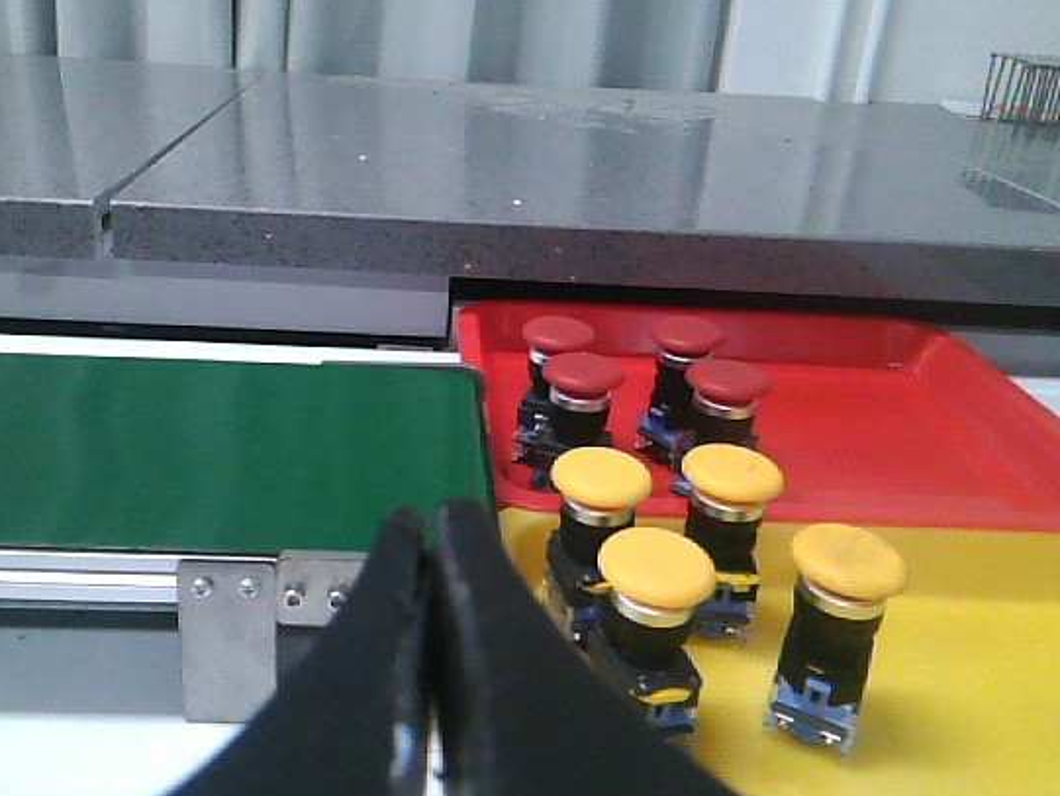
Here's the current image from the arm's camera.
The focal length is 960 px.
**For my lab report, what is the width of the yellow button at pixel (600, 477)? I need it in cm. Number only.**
3.6

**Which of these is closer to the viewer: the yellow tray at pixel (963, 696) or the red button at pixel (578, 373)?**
yellow tray

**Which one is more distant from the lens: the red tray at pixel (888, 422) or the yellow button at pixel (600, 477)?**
red tray

